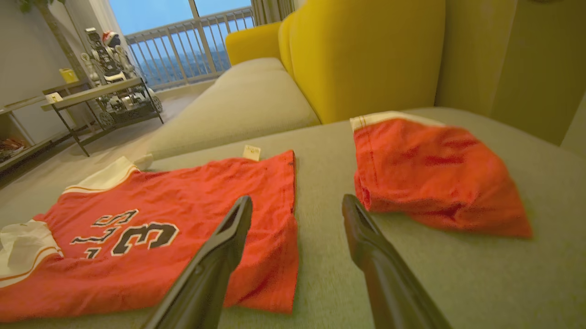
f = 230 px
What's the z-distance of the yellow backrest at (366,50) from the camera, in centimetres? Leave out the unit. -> 54.3
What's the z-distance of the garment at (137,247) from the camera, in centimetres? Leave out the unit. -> 25.1
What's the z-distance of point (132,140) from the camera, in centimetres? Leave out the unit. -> 201.6
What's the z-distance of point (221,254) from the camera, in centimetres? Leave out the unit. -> 8.0
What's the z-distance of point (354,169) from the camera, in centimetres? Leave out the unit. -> 31.1
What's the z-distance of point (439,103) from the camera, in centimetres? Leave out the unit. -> 63.1
